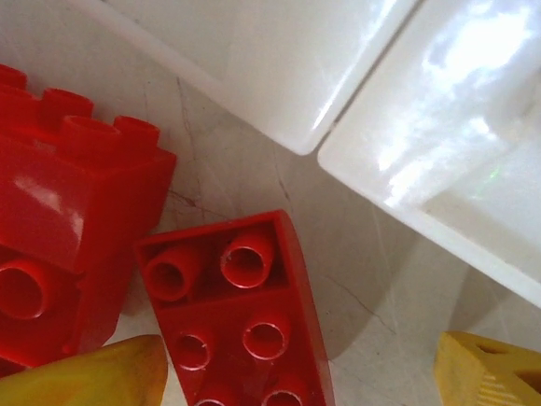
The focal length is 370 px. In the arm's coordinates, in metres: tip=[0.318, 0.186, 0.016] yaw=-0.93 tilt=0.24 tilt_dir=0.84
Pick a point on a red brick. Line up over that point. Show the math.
Red brick: pixel (242, 327)
Spot straight below the gripper: (299, 354)
Error right in the image: about -0.011 m
Error up in the image: about 0.016 m
Image right, in the arm's axes = (cos(yaw), sin(yaw)) = (cos(-0.93), sin(-0.93)) = (0.598, -0.802)
Image up, in the arm's axes = (-sin(yaw), cos(yaw)) = (0.802, 0.598)
Move = error right * image right + error up * image up = -0.011 * (0.598, -0.802) + 0.016 * (0.802, 0.598) = (0.006, 0.018) m
Goal = tip + move = (0.318, 0.186) + (0.006, 0.018) = (0.324, 0.204) m
Distance to move = sqrt(0.006^2 + 0.018^2) = 0.019 m
Lined up already (within 0.02 m)? 0.019 < 0.02, so yes
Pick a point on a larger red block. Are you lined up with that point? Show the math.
Larger red block: pixel (56, 233)
Spot straight below the gripper: (299, 354)
Error right in the image: about -0.039 m
Error up in the image: about 0.039 m
Image right, in the arm's axes = (cos(yaw), sin(yaw)) = (cos(-0.93), sin(-0.93)) = (0.598, -0.802)
Image up, in the arm's axes = (-sin(yaw), cos(yaw)) = (0.802, 0.598)
Move = error right * image right + error up * image up = -0.039 * (0.598, -0.802) + 0.039 * (0.802, 0.598) = (0.008, 0.055) m
Goal = tip + move = (0.318, 0.186) + (0.008, 0.055) = (0.326, 0.241) m
Distance to move = sqrt(0.008^2 + 0.055^2) = 0.056 m
Lined up (within 0.02 m)? 0.056 >= 0.02, so no
